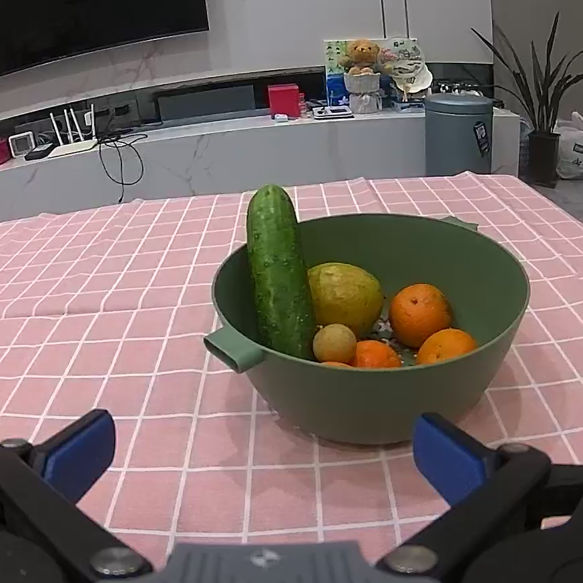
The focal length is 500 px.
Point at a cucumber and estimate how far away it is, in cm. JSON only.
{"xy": [274, 256], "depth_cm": 31.7}
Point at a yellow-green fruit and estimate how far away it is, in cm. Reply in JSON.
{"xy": [334, 343], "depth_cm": 28.3}
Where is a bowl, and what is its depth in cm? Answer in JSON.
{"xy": [360, 407], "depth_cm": 23.6}
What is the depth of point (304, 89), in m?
1.934
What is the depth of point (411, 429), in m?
0.250
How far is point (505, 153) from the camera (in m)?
1.769
